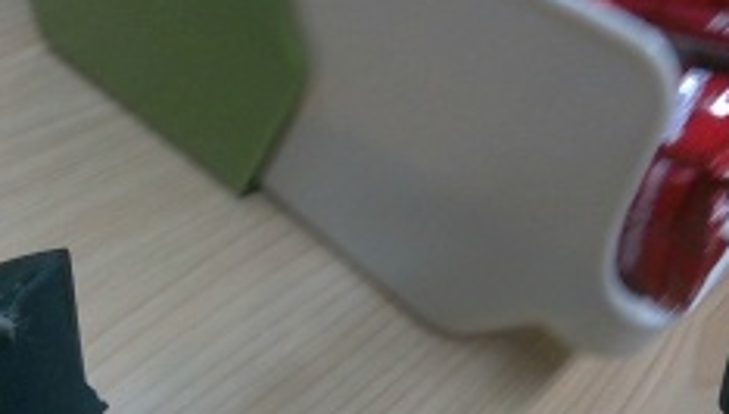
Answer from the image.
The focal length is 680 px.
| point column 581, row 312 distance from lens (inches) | 5.9 |
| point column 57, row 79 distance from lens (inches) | 10.4 |
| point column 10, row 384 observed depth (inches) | 2.7 |
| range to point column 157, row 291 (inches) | 8.0 |
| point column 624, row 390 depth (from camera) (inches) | 7.5 |
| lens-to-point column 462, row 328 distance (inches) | 7.5 |
